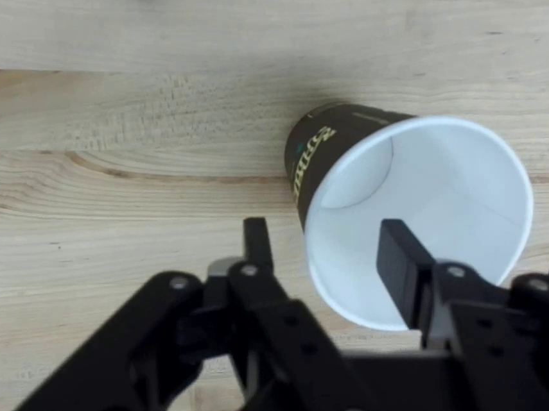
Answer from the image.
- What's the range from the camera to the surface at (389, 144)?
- Estimated at 0.281 metres.
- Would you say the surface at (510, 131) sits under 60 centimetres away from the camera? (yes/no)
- yes
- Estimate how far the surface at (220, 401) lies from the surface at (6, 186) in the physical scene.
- I'd say 0.205 metres.
